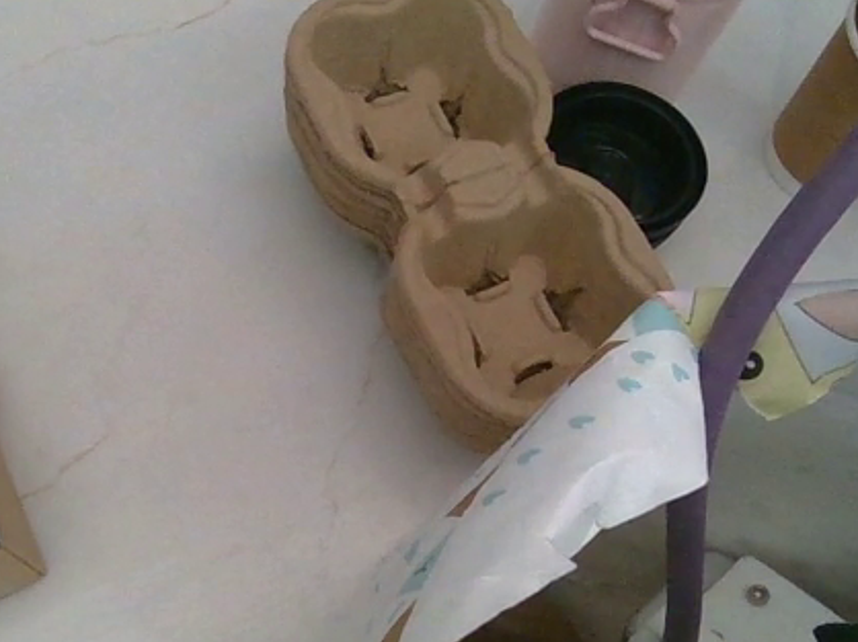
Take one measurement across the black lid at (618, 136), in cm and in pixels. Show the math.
True span ~ 8.7 cm
Edge pixels: (565, 90), (696, 204)
Span in pixels = sqrt((696 - 565)**2 + (204 - 90)**2) = 174 px
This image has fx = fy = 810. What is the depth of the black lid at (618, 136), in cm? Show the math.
Distance from the camera = focal length * true span / span in pixels = 810 * 8.7 / 174 = 40.5 cm
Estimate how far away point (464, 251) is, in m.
0.34
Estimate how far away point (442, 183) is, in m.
0.33
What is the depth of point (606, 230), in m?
0.33
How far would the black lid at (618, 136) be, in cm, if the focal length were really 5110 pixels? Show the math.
Distance from the camera = focal length * true span / span in pixels = 5110 * 8.7 / 174 = 255.5 cm
